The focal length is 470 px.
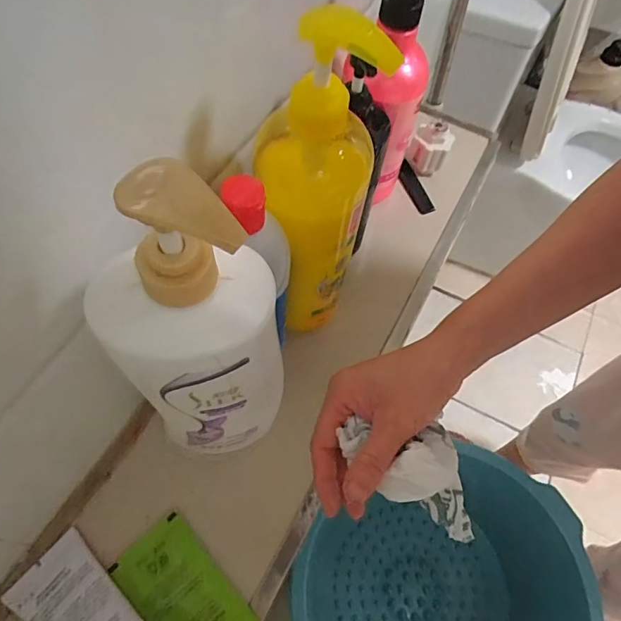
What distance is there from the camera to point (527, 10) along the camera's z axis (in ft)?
3.074

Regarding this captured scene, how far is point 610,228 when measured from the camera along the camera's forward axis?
307mm

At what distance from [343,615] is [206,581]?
48.0 centimetres

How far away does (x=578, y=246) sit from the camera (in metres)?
0.305

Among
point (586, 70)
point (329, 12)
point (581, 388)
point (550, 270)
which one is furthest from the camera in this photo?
point (586, 70)

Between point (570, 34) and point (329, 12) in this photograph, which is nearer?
point (329, 12)

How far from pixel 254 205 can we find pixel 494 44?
0.750 m

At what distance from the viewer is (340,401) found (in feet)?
0.985

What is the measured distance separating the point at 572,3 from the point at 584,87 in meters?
0.634

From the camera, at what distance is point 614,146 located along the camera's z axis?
1.173m

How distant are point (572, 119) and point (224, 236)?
3.999 feet

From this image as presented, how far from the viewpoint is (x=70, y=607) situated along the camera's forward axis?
32.1 centimetres

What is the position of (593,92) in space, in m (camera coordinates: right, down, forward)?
(0.809, -0.622, 1.368)

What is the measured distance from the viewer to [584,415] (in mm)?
668

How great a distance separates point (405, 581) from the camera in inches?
29.42

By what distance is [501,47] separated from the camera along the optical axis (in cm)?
83.0

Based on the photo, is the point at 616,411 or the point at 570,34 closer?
the point at 616,411

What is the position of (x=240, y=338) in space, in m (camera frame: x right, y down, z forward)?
(-0.035, 0.014, 0.239)

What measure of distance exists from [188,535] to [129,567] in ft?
0.150

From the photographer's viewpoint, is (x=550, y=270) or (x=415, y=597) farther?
(x=415, y=597)

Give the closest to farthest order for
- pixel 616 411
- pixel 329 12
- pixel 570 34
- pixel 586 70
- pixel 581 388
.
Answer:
1. pixel 329 12
2. pixel 616 411
3. pixel 581 388
4. pixel 570 34
5. pixel 586 70

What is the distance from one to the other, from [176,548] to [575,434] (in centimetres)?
59.2

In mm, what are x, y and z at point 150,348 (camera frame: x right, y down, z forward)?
(-76, 18, 226)
